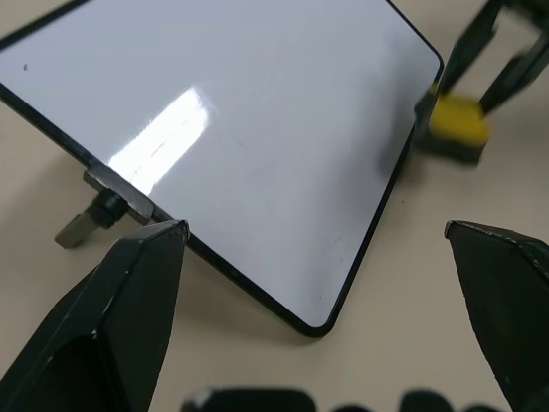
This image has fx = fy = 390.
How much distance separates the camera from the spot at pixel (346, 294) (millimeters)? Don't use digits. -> One hundred seventy millimetres
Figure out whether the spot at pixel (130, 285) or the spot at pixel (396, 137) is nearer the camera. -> The spot at pixel (130, 285)
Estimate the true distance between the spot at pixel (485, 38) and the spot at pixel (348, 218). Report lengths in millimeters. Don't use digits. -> One hundred thirty-nine millimetres
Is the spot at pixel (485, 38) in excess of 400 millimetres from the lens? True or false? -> False
